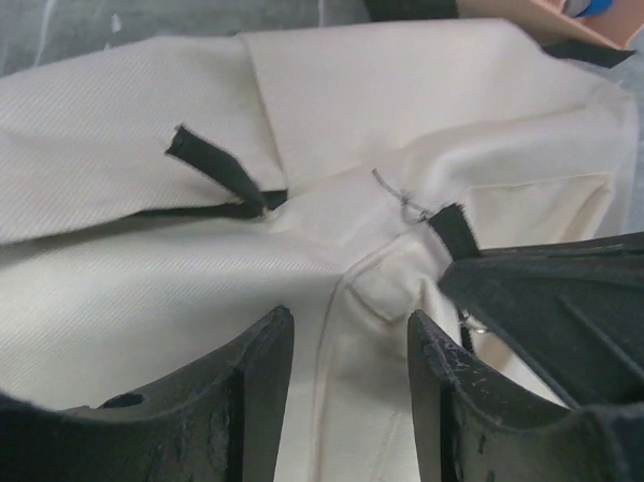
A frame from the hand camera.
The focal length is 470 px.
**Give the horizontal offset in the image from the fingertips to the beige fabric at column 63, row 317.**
7.1 cm left

